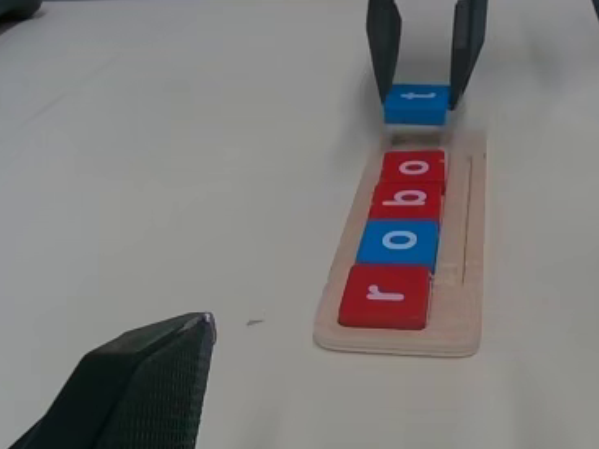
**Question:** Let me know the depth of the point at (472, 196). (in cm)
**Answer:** Roughly 30.7 centimeters.

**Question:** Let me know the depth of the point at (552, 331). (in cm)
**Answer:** Roughly 22.5 centimeters.

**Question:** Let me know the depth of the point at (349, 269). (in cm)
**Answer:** Roughly 27.3 centimeters.

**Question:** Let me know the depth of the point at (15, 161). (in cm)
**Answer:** Roughly 41.7 centimeters.

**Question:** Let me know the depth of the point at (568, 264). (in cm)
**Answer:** Roughly 25.6 centimeters.

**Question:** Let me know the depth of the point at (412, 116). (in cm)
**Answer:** Roughly 34.1 centimeters.

